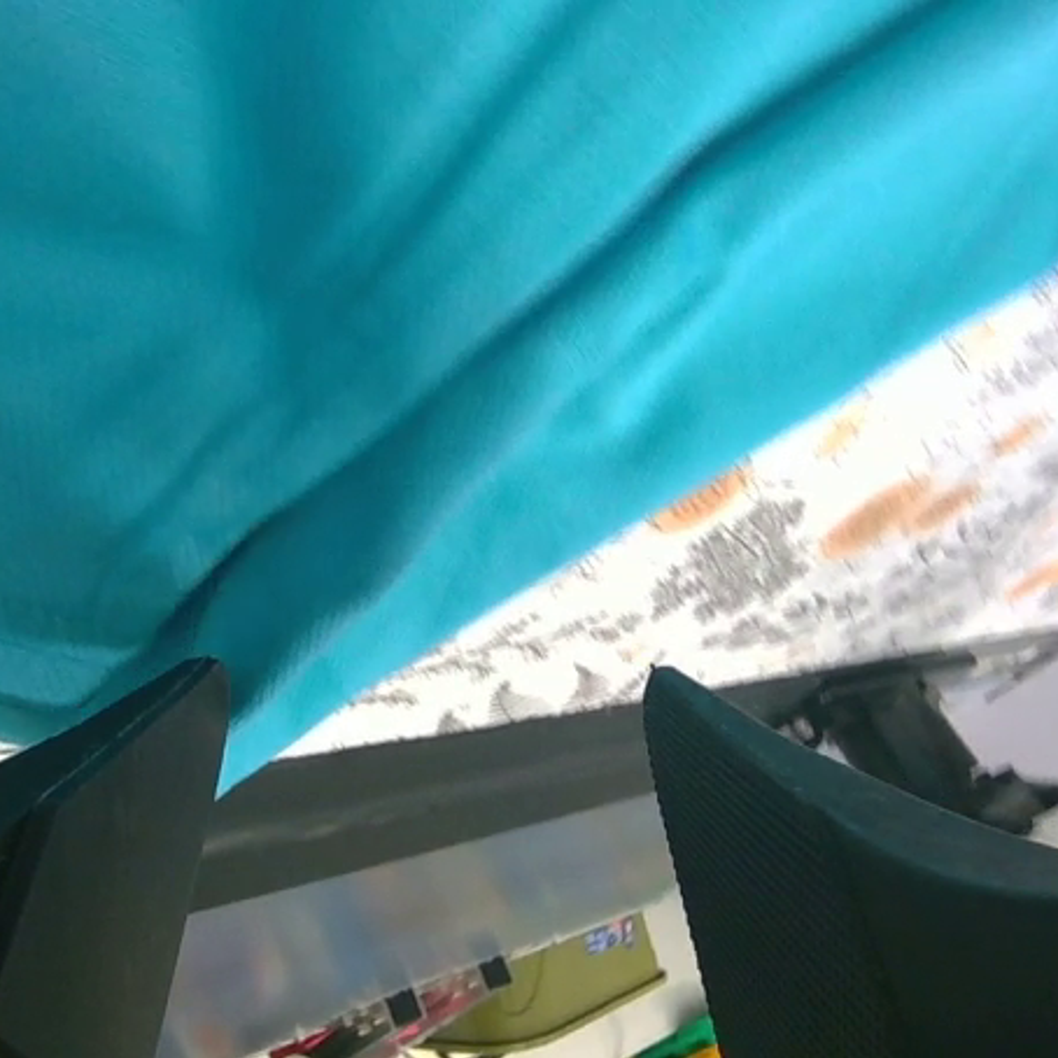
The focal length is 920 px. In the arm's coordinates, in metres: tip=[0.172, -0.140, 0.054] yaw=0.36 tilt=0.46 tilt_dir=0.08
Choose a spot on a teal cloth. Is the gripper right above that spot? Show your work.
Teal cloth: pixel (157, 332)
Where the gripper would land: (378, 581)
Error right in the picture ≈ -0.021 m
Error up in the picture ≈ 0.047 m
Picture right, in the arm's axes = (cos(yaw), sin(yaw)) = (cos(0.36), sin(0.36)) = (0.936, 0.352)
Picture up, in the arm's axes = (-sin(yaw), cos(yaw)) = (-0.352, 0.936)
Move = error right · picture right + error up · picture up = -0.021 · (0.936, 0.352) + 0.047 · (-0.352, 0.936) = (-0.036, 0.037) m
New position = tip + move = (0.172, -0.140) + (-0.036, 0.037) = (0.136, -0.103) m
Length of the move = √((-0.036)² + 0.037²) = 0.052 m
Lined up (within 0.02 m)? 0.052 ≥ 0.02, so no
